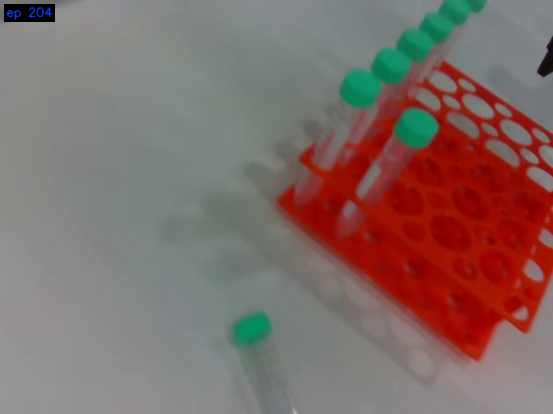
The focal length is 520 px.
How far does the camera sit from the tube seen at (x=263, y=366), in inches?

11.6 inches.

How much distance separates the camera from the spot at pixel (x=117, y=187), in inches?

13.2 inches.

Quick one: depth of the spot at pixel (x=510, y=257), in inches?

12.9 inches.

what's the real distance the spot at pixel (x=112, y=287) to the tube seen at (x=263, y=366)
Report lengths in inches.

3.8 inches.

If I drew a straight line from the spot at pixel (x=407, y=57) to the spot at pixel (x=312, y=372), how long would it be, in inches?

7.5 inches.

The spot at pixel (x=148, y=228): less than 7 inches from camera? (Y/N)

N.

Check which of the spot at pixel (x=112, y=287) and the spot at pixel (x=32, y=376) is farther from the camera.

The spot at pixel (x=112, y=287).

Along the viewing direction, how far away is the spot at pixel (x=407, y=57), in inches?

12.1 inches.

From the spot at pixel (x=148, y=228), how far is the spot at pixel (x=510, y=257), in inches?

8.8 inches.

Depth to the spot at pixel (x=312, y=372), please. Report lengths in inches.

11.9 inches.

